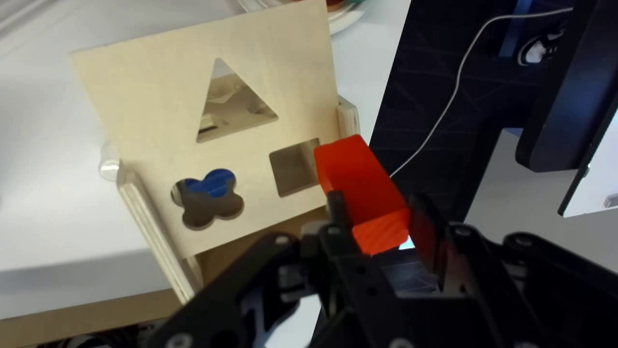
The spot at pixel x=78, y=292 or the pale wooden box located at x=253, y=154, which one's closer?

pale wooden box located at x=253, y=154

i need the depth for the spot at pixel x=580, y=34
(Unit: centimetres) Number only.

24.3

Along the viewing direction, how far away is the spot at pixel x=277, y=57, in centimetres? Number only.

19.0

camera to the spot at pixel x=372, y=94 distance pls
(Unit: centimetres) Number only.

37.7

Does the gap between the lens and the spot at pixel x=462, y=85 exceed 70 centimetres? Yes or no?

Yes.

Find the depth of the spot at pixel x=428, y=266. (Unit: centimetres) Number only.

14.0

